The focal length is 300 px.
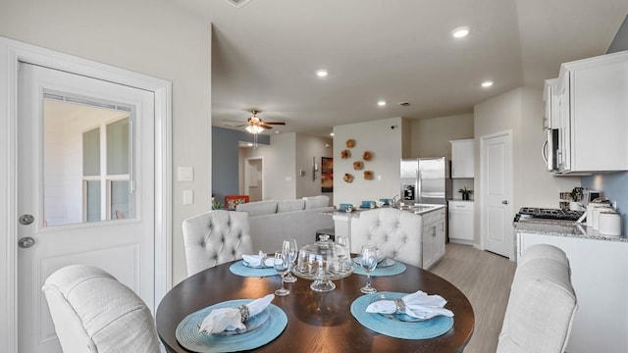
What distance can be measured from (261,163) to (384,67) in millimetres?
7603

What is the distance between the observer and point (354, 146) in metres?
7.60

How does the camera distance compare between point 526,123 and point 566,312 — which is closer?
point 566,312

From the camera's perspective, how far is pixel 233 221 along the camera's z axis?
206 cm

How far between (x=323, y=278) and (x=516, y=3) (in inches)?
106

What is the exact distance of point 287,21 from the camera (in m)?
2.71

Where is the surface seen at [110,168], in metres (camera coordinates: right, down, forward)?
(-1.46, -0.06, 2.15)

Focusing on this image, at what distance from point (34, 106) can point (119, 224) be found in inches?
34.3

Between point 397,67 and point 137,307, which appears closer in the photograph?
point 137,307

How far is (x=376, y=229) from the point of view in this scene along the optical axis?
2117 millimetres

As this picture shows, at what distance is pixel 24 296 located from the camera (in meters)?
1.70

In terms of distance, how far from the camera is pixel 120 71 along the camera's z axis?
2072 mm

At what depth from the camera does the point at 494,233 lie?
5223 mm

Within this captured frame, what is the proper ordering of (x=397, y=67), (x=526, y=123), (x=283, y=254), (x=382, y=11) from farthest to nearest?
(x=526, y=123) > (x=397, y=67) > (x=382, y=11) > (x=283, y=254)

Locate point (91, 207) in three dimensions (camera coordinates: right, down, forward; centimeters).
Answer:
(-150, 21, 203)

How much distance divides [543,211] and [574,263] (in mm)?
1948

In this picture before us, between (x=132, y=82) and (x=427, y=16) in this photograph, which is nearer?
(x=132, y=82)

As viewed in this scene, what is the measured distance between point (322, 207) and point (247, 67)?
2532 millimetres

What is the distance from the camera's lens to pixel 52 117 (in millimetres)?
1872

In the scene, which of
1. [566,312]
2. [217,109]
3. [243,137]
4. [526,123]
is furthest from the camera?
[243,137]

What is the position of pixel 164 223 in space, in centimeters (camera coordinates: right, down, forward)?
(-113, 35, 227)

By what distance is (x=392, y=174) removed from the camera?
6.95 metres

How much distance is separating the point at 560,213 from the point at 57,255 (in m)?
4.75
